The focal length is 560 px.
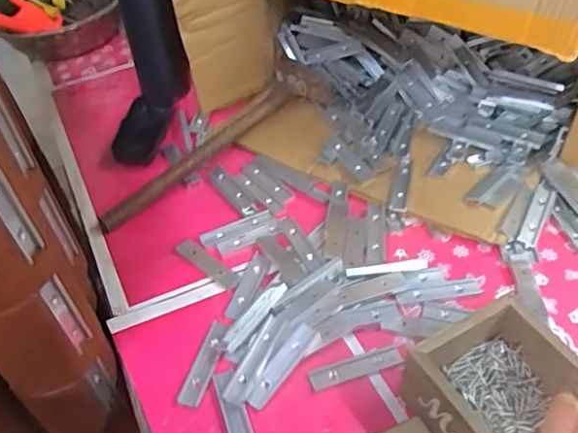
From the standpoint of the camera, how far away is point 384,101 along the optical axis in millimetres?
674

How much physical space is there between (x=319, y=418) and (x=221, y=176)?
30.1 centimetres

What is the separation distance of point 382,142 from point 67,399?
415mm

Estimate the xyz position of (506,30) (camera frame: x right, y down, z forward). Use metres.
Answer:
(0.192, -0.164, 0.493)

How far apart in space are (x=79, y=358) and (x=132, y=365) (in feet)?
0.193

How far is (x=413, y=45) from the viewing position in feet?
2.366

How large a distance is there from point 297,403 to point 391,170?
0.947 feet

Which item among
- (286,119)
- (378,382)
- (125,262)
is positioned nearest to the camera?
(378,382)

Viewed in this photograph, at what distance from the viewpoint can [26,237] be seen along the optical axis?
1.160 feet

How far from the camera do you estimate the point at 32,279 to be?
0.358 metres

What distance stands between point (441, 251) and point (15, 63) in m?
0.665

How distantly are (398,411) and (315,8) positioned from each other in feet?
1.792

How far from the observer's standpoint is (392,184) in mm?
602

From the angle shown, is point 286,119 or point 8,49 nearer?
point 286,119

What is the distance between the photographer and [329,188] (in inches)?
24.06

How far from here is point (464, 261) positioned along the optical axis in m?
0.539

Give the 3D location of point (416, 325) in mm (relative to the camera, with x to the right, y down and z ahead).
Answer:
(111, 96, 483)

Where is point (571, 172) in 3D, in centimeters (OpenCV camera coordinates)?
(30.4, -4.7, 59.6)

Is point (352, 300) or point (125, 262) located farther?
point (125, 262)

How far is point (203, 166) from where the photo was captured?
64.1 cm

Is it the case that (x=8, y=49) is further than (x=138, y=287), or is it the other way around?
(x=8, y=49)

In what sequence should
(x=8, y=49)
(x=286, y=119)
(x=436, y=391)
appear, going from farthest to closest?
(x=8, y=49) → (x=286, y=119) → (x=436, y=391)

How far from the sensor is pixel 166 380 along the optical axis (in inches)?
17.91
